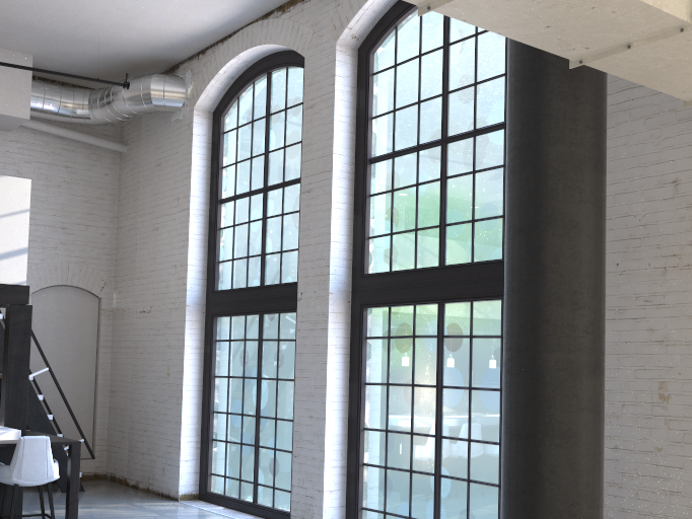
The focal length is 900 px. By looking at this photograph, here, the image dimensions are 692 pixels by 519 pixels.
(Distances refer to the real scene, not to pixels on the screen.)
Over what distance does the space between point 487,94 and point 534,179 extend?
304cm

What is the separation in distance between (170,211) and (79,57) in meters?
2.23

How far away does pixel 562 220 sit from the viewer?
4.47 meters

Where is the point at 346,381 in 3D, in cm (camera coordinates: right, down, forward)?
(1, 116, 852)

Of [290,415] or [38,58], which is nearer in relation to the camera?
[290,415]

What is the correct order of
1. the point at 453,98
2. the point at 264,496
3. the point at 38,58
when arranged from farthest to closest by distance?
the point at 38,58 > the point at 264,496 > the point at 453,98

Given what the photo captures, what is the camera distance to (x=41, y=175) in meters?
12.4

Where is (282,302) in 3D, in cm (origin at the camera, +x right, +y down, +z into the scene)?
(-67, 46, 965)

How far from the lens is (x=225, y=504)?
33.7 feet

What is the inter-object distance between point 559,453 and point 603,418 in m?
0.33

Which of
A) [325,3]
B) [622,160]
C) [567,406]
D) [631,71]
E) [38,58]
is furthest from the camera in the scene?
[38,58]

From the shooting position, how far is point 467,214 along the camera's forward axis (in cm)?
749

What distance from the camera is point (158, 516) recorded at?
9592mm

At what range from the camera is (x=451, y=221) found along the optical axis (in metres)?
7.65

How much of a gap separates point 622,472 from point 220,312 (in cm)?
614

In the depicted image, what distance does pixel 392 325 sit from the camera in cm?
818

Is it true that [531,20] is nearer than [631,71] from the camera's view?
Yes

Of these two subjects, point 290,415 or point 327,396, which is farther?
point 290,415

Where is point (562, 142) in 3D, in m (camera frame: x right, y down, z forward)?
(1.09, -0.59, 4.52)

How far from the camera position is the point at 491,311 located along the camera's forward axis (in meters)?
7.15

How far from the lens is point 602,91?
464 cm

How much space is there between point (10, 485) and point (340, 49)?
520 cm

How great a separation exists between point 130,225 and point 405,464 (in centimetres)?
626
